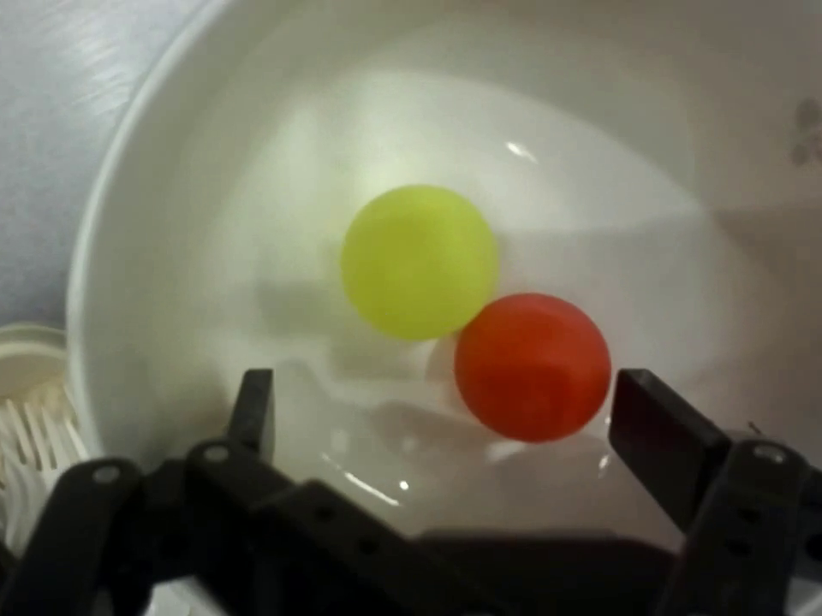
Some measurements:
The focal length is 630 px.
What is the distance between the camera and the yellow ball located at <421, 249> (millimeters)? 168
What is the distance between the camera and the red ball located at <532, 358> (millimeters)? 160
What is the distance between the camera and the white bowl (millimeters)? 161
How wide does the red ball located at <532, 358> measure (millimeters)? 40
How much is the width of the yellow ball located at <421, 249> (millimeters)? 44
